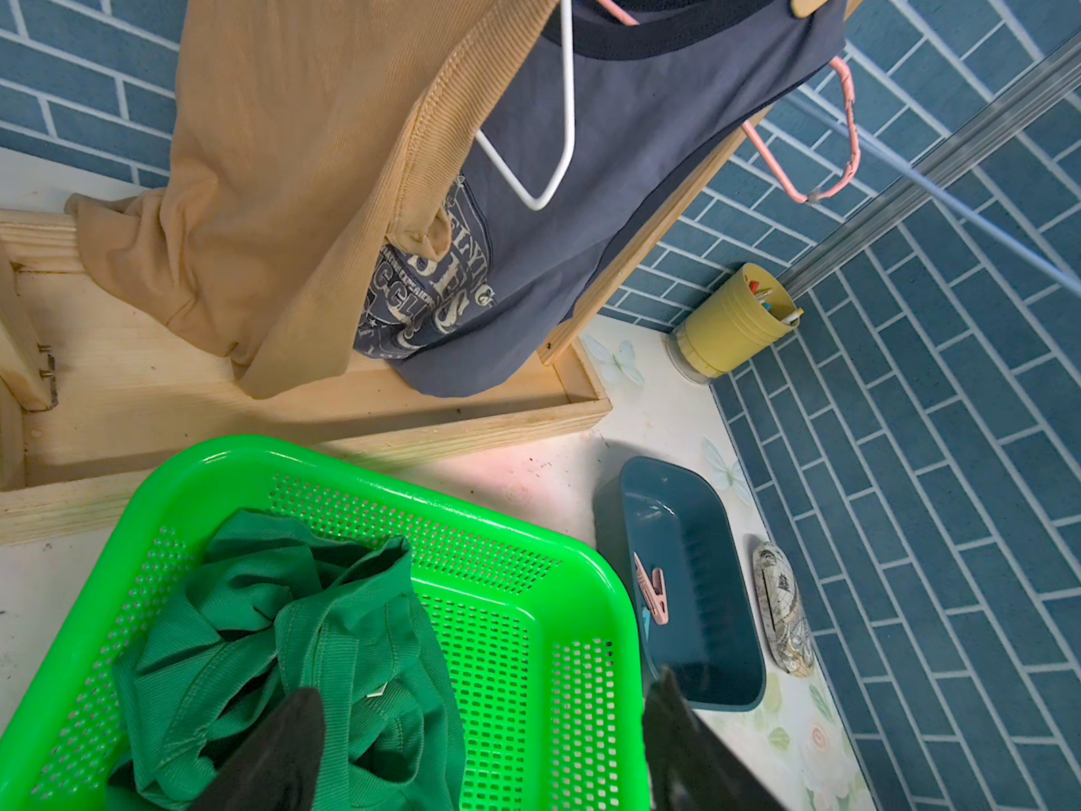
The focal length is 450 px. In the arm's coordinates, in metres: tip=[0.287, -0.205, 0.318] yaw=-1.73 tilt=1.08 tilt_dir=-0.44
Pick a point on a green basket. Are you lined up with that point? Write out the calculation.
Green basket: at (575, 701)
Going straight down, the gripper lands at: (285, 718)
Offset right in the picture ≈ 0.222 m
Offset up in the picture ≈ 0.012 m
Picture right, in the arm's axes = (cos(yaw), sin(yaw)) = (cos(-1.73), sin(-1.73)) = (-0.159, -0.987)
Picture up, in the arm's axes = (-sin(yaw), cos(yaw)) = (0.987, -0.159)
Move = offset right × picture right + offset up × picture up = 0.222 × (-0.159, -0.987) + 0.012 × (0.987, -0.159) = (-0.023, -0.221) m
Target = tip + move = (0.287, -0.205) + (-0.023, -0.221) = (0.264, -0.426) m
Length of the move = √((-0.023)² + (-0.221)²) = 0.222 m
Lined up (within 0.02 m)? 0.222 ≥ 0.02, so no
